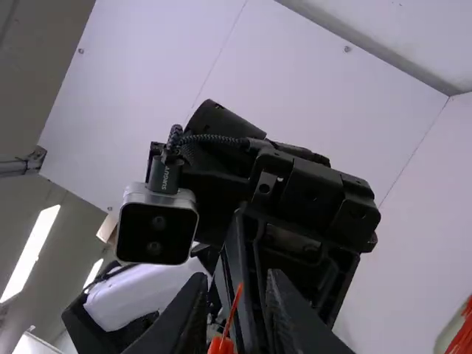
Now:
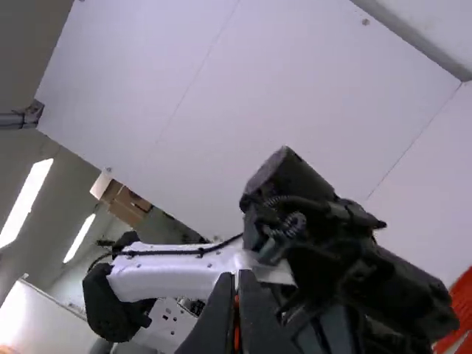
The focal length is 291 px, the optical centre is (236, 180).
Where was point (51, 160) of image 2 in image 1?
[58, 206]
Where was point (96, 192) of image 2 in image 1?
[103, 235]
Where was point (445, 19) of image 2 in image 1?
[422, 40]
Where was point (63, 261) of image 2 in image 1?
hidden
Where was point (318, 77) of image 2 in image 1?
[308, 103]
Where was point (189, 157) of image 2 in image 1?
hidden
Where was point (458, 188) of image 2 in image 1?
[460, 199]
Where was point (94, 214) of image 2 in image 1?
[102, 260]
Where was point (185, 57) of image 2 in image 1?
[179, 95]
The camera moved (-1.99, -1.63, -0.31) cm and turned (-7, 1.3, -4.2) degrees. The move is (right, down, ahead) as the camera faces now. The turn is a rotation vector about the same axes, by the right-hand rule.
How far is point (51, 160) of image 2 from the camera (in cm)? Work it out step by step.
Same point in image 1: (58, 206)
Lens distortion: small
Corrected for the turn = (58, 206) rotated by (7, -1.3, 4.2) degrees = (49, 157)
Disparity in y = 157 - 160 = -3 px, too small to triangulate
Depth: about 297.1 cm
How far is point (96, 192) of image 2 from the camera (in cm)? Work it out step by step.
Same point in image 1: (103, 235)
Lens distortion: small
Corrected for the turn = (103, 235) rotated by (7, -1.3, 4.2) degrees = (94, 189)
Disparity in y = 189 - 192 = -3 px, too small to triangulate
Depth: about 299.5 cm
